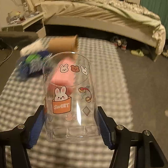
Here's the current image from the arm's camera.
need distance the checked table at column 19, row 102 to the spot at pixel column 39, row 105
Report lengths in cm. Round it.
6 cm
Need depth of the spot at pixel column 39, row 105 from the camera. Report lengths in cm. Round it.
24 cm
For my depth test, please say which of the spot at pixel column 70, row 101 and the checked table at column 19, row 102 is the farther object.
the checked table at column 19, row 102
Judge whether the spot at pixel column 95, row 52 lies more than 90 cm away from the camera.
no
how far is it the spot at pixel column 34, row 18 to the spot at pixel column 70, row 101
Report lengths in cm. Round it.
122 cm
i need the depth for the spot at pixel column 40, row 27
Report lengths in cm. Round it.
112 cm
